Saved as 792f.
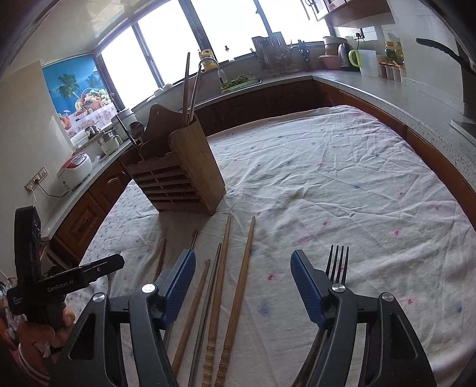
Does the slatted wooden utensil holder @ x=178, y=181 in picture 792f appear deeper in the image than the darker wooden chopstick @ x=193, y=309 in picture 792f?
Yep.
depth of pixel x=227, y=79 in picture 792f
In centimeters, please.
139.2 cm.
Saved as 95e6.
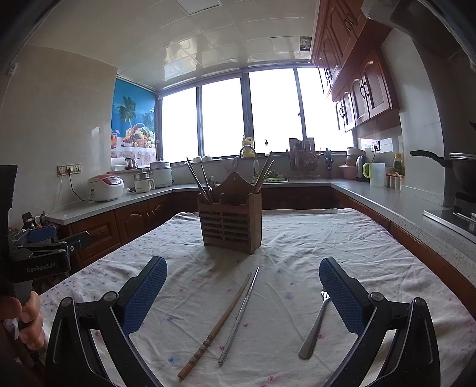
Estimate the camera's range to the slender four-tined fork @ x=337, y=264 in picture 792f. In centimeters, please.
15.9 cm.
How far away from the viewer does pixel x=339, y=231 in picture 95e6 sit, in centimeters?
48.0 cm.
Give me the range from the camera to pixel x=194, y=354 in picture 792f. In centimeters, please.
13.3 cm.
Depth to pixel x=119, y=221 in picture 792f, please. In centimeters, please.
37.8 cm.
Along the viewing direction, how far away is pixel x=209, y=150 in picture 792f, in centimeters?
26.7 cm.
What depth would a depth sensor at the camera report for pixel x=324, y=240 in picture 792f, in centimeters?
18.5 cm.
